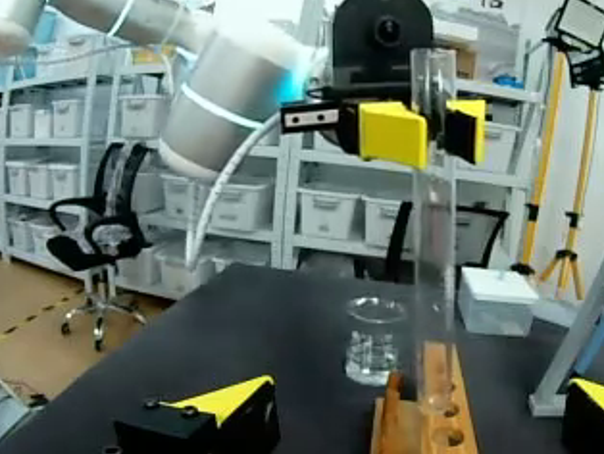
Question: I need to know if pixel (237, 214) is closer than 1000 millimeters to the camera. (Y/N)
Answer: N.

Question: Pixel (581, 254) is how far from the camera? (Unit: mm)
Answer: ~2076 millimeters.

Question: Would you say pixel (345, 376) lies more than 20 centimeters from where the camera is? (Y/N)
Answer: Y.

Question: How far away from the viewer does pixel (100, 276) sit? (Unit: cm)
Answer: ~214.5 centimeters.

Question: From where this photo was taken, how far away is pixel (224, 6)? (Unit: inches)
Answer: ~98.0 inches.

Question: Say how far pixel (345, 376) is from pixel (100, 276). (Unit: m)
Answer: ~2.110 meters.

